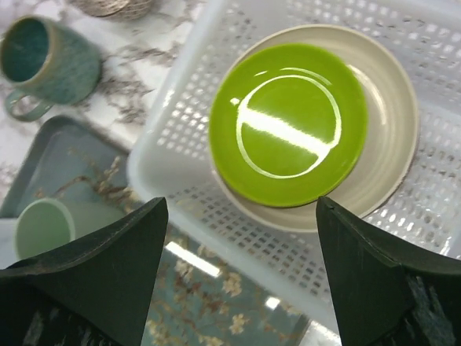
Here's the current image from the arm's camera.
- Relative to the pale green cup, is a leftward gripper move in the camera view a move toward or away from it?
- Toward.
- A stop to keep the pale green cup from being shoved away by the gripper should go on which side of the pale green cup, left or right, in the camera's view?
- Left.
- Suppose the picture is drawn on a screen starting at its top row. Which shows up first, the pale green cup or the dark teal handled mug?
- The dark teal handled mug.
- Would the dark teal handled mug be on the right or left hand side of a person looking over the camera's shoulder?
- Left.
